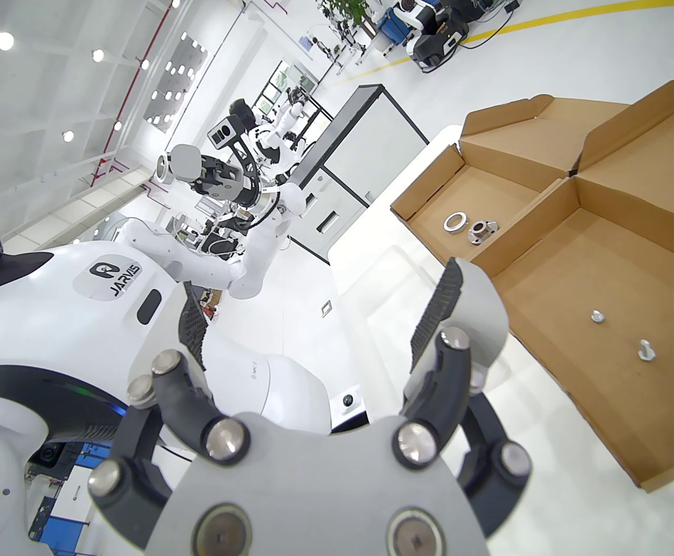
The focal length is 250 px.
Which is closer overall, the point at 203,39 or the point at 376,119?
the point at 376,119

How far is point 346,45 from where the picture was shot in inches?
164.10

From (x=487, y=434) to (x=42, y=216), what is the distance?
629.3cm

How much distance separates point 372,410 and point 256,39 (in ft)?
18.357

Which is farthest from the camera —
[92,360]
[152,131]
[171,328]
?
[152,131]

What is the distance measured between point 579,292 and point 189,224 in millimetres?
6175

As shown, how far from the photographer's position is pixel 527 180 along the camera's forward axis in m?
0.449

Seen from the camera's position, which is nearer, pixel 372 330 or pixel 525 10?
pixel 372 330

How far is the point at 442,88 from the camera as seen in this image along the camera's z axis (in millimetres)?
2590

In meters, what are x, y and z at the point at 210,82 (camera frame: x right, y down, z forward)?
(-2.007, -3.238, 4.331)

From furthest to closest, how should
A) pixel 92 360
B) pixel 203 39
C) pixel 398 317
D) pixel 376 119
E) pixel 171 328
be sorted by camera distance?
pixel 203 39
pixel 376 119
pixel 398 317
pixel 92 360
pixel 171 328

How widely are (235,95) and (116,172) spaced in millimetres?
3115

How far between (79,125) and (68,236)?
1.872 metres

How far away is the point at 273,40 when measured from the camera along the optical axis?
161.43 inches

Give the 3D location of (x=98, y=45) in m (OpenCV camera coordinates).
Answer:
(-3.315, -3.266, 3.378)

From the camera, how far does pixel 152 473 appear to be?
60 mm

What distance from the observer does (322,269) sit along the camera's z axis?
260.7cm

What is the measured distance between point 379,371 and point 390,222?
0.448m

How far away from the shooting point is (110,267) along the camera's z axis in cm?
35.3

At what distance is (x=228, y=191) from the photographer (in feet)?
1.482

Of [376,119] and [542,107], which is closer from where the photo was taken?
[542,107]

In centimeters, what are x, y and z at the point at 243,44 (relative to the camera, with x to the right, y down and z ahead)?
(-135.4, -372.7, 408.1)

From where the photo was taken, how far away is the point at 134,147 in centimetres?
513.7
